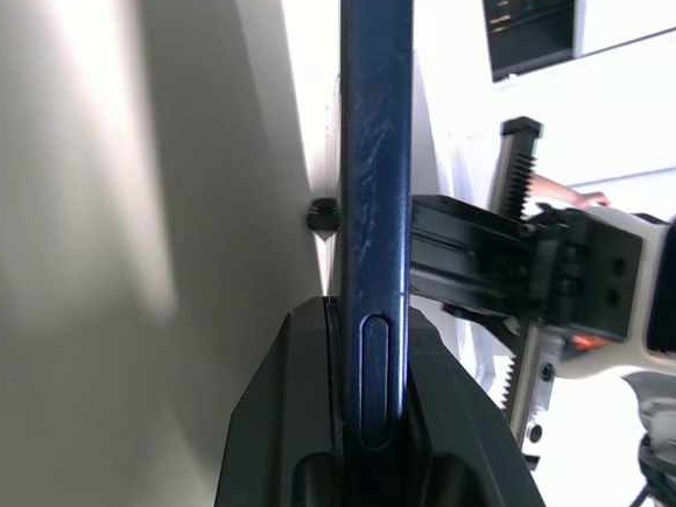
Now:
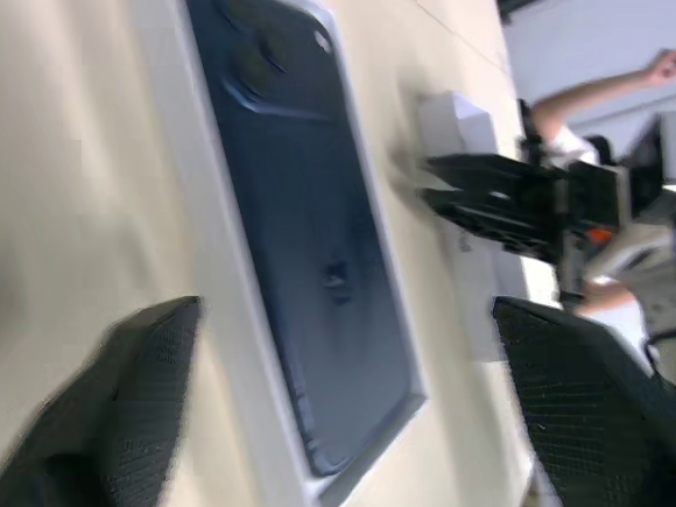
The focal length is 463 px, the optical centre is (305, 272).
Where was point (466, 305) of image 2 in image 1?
hidden
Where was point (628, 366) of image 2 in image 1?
on the gripper
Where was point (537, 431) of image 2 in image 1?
on the gripper
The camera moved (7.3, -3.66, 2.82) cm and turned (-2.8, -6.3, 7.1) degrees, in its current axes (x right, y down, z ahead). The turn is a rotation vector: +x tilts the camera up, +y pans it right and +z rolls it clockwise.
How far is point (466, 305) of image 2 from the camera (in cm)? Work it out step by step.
In image 1: hidden, so can't triangulate
Depth by eye ≈ 33.9 cm
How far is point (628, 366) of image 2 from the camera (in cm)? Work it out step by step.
In image 1: it moves with the camera, so can't triangulate
Depth by eye ≈ 6.7 cm
